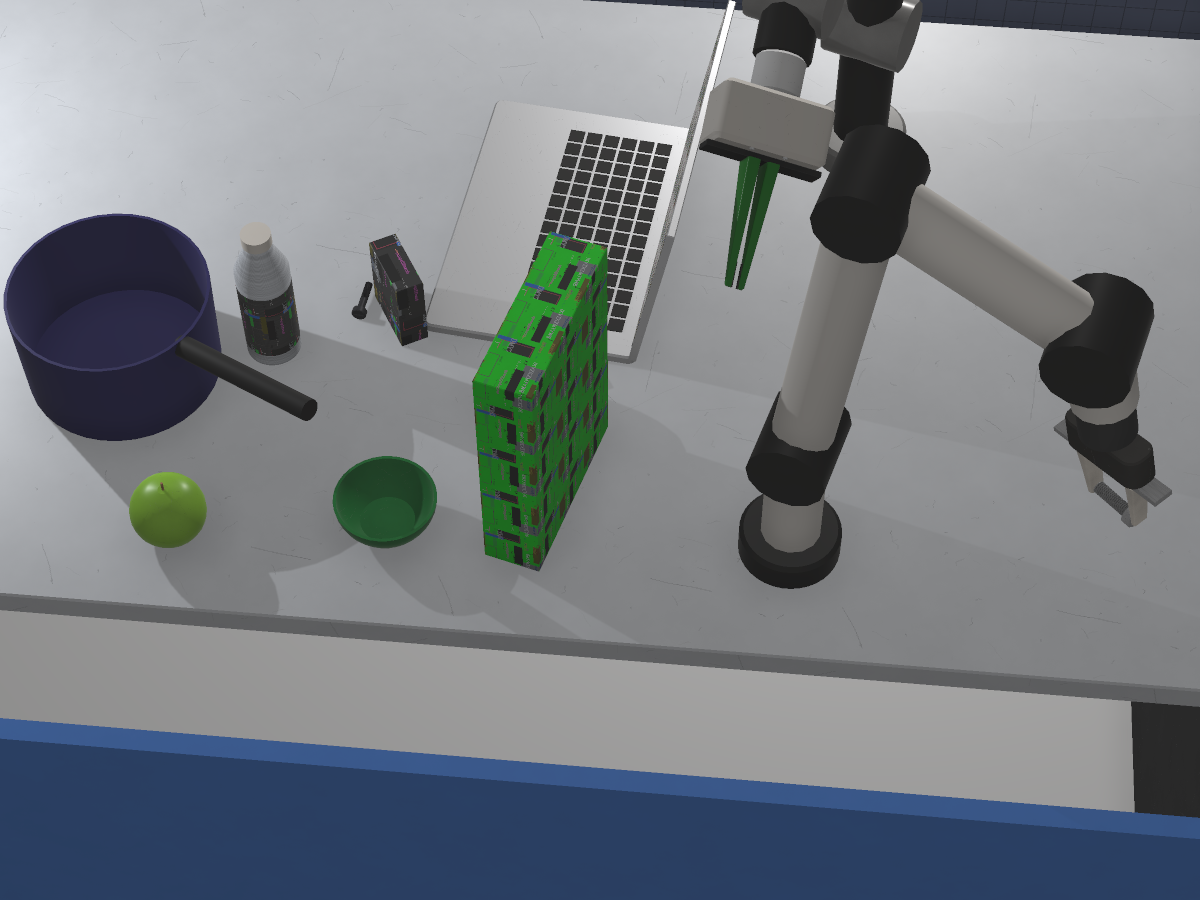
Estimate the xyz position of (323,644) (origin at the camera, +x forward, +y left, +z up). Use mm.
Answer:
(3075, 337, -237)

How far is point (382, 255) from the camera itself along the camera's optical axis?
251.5cm

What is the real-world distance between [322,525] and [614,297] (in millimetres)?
393

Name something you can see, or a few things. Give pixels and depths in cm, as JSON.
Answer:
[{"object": "box", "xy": [398, 289], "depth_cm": 248.9}, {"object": "laptop", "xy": [574, 197], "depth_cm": 265.8}]

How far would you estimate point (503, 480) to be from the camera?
2.292 metres

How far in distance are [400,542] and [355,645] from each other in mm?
723

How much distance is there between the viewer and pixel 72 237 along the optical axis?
251.6cm

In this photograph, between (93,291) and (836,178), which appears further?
(93,291)

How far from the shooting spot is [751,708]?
9.903 feet

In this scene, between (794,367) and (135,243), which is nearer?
(794,367)

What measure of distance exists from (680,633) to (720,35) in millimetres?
613

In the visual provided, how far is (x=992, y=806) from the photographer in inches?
83.43

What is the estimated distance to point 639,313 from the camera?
2565mm

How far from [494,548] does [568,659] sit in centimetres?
69.3

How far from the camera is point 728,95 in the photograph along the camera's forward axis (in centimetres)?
238.5

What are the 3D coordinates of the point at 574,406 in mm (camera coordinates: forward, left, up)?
(2334, 24, 40)

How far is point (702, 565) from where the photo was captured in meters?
2.397

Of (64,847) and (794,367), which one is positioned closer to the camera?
(794,367)
